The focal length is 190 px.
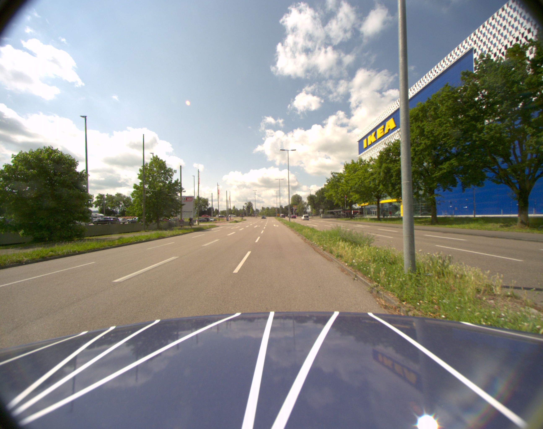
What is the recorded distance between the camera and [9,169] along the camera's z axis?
11695mm

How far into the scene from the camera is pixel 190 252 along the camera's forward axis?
9.43m

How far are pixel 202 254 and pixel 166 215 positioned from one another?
1885cm

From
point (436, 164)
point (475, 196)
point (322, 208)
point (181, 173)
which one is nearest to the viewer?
point (436, 164)

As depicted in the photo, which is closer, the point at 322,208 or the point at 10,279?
the point at 10,279

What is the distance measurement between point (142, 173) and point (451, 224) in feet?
125

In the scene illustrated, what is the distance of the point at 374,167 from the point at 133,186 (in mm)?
36832

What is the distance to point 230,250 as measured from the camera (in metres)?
9.61

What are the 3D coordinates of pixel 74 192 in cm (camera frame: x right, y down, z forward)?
(-1361, -167, 1313)

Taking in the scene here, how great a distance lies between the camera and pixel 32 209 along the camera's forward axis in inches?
473

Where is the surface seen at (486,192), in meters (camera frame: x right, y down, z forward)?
(35.66, -4.06, 31.86)

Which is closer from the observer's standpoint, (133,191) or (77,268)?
(77,268)

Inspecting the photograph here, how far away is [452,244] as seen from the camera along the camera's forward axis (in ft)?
34.5

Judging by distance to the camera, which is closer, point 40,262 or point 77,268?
point 77,268

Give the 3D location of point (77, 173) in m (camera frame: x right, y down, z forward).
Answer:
(-14.63, -3.20, 14.32)

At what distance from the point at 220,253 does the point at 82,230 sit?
13.7m

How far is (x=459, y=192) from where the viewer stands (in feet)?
119

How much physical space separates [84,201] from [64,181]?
64.4 inches

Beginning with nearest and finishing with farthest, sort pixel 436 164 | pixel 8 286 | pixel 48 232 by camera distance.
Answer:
pixel 8 286 → pixel 48 232 → pixel 436 164

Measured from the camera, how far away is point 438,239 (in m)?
12.7

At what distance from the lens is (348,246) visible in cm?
860

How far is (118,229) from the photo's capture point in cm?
2631

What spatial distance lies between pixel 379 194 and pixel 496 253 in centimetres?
2842
